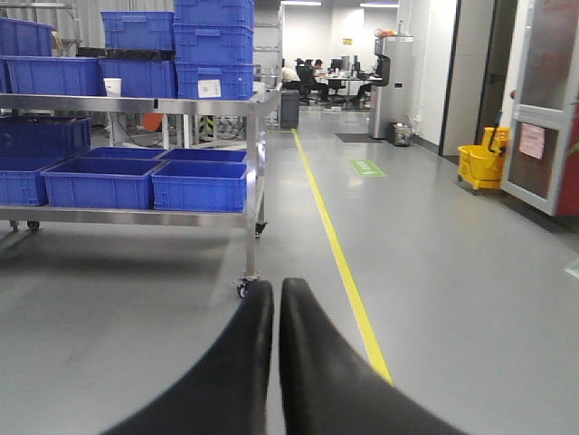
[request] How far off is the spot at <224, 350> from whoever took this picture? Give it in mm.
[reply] It's 80 millimeters away.
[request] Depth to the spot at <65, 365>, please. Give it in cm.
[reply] Around 143.7 centimeters.
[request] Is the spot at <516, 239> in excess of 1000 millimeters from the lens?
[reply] yes
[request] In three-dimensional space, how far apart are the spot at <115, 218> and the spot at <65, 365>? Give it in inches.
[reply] It's about 20.4 inches.
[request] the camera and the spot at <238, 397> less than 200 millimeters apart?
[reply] yes
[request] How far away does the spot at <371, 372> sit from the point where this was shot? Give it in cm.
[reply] Roughly 7.5 centimeters from the viewpoint.
